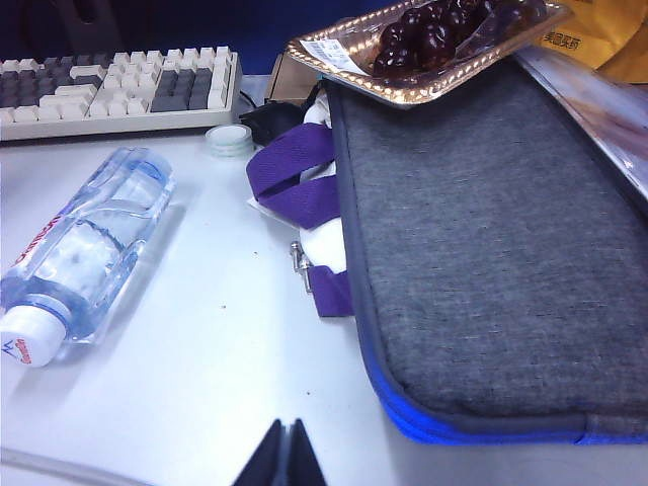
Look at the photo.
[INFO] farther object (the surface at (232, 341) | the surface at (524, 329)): The surface at (232, 341).
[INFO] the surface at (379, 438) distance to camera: 22.3 cm.
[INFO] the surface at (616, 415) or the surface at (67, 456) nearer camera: The surface at (616, 415).
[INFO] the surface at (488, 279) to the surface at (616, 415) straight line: 7.2 cm.
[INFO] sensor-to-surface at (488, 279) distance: 21.5 cm.
